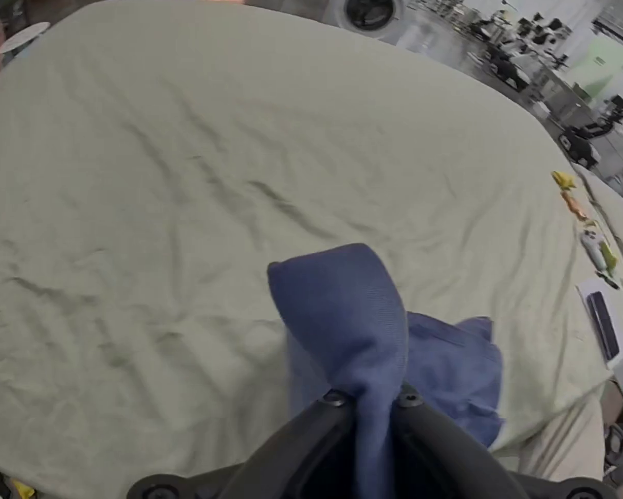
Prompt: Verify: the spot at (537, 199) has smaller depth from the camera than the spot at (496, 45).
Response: Yes

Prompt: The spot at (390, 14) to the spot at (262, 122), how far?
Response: 194.4 cm

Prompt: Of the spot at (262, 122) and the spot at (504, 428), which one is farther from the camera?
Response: The spot at (262, 122)

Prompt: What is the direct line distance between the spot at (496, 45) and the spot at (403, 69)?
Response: 582.8 cm

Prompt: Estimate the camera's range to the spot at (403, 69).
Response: 71.9 cm

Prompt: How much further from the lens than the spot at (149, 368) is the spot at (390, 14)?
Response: 133.8 cm

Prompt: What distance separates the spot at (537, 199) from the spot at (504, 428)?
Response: 56.0 cm

